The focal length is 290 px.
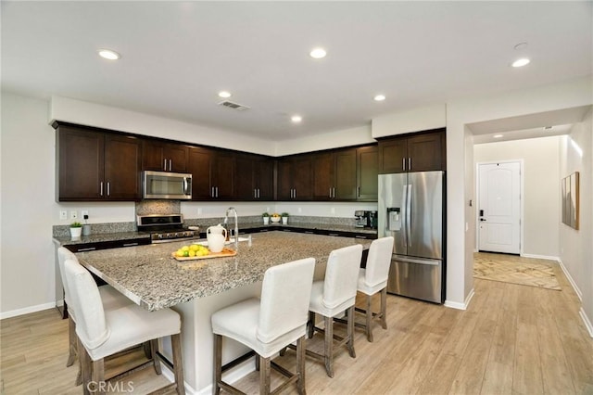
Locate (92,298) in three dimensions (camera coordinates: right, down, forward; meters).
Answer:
(-1.09, 0.54, 1.56)

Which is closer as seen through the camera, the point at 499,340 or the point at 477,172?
the point at 499,340

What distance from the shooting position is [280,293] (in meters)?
1.67

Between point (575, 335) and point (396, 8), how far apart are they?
3.58 meters

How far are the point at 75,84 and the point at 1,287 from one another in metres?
2.54

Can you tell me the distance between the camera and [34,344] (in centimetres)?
279

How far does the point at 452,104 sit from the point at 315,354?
10.9 feet

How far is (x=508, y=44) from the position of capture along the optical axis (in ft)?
7.58

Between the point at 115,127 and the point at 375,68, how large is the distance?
339 cm

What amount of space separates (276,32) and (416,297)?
362 cm

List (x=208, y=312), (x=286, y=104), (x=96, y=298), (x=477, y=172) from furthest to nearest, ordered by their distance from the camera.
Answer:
1. (x=477, y=172)
2. (x=286, y=104)
3. (x=208, y=312)
4. (x=96, y=298)

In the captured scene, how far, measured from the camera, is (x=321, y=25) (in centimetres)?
207

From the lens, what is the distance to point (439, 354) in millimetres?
2609

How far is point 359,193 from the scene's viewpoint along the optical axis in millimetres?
4945

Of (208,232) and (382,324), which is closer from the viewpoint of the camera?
(208,232)

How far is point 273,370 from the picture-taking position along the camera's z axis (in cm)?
229

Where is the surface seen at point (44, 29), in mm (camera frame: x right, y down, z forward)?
(-1810, -1210, 2105)

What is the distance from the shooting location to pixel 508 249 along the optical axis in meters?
6.98

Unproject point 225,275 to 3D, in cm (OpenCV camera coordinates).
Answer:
(-42, 47, 174)

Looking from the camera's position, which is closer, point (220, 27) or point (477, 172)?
point (220, 27)

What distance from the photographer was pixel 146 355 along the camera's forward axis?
8.32 feet

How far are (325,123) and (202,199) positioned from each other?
7.84 ft

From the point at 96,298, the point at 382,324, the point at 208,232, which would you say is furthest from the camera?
the point at 382,324
